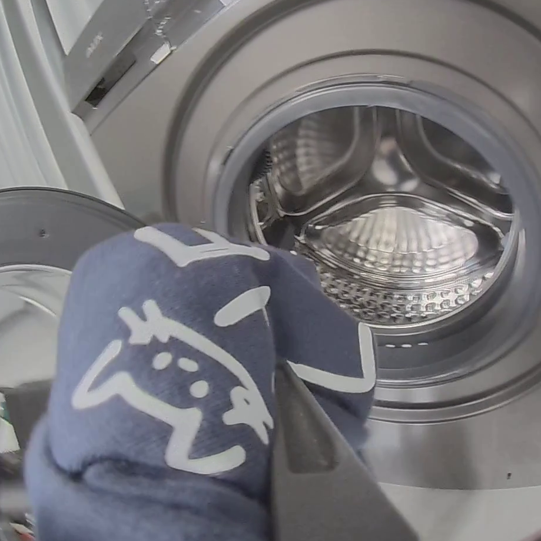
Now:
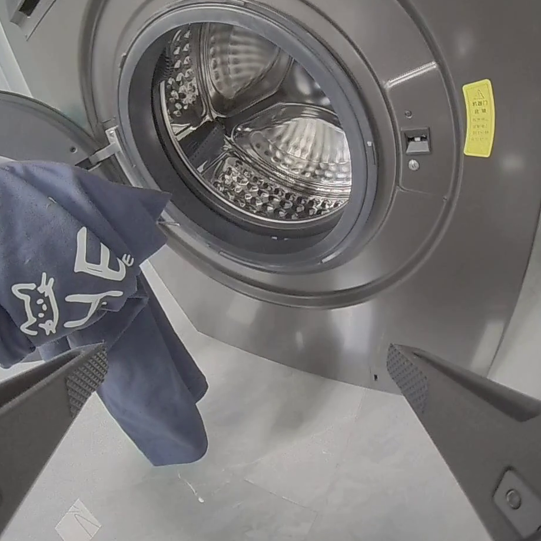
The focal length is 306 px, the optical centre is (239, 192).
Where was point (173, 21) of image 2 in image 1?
[308, 105]
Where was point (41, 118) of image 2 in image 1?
[116, 222]
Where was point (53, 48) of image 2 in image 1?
[126, 142]
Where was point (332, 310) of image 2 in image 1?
[475, 417]
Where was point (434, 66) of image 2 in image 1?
out of view
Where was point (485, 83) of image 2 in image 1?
out of view
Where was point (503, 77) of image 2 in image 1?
out of view
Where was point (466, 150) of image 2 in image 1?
out of view
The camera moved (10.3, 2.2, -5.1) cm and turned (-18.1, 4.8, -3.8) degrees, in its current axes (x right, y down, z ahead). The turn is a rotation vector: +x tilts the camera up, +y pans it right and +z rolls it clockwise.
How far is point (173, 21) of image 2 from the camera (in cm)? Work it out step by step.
Same point in image 1: (308, 105)
Lens distortion: too large to triangulate
Depth by eye: about 25.8 cm
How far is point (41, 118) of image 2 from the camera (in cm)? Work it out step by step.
Same point in image 1: (116, 222)
Lens distortion: too large to triangulate
Depth by eye: about 36.2 cm
